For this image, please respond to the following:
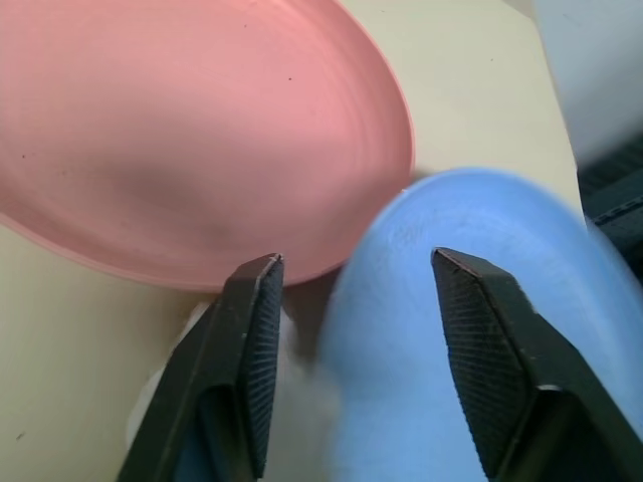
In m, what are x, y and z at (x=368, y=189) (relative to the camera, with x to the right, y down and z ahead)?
(0.025, -0.025, 0.204)

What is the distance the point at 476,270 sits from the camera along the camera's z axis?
0.081 m

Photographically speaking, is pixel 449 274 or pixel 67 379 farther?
pixel 67 379

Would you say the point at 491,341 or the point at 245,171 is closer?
the point at 491,341

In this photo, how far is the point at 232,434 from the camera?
2.51 inches

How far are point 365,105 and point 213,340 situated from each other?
201 mm

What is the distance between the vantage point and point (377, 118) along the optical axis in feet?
0.766

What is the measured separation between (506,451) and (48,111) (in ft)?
0.582

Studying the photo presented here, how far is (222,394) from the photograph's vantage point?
60mm

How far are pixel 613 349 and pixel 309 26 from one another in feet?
0.829

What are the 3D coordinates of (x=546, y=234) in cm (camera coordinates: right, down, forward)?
(12.6, -0.1, 21.9)

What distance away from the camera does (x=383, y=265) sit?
167 mm

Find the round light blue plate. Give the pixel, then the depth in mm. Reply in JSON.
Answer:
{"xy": [392, 341], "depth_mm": 151}

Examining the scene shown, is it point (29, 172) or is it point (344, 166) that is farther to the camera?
point (344, 166)

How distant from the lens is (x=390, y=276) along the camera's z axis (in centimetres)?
16.7

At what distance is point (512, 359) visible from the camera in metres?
0.063

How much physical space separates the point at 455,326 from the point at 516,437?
0.089 ft

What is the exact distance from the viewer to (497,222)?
20.7 cm
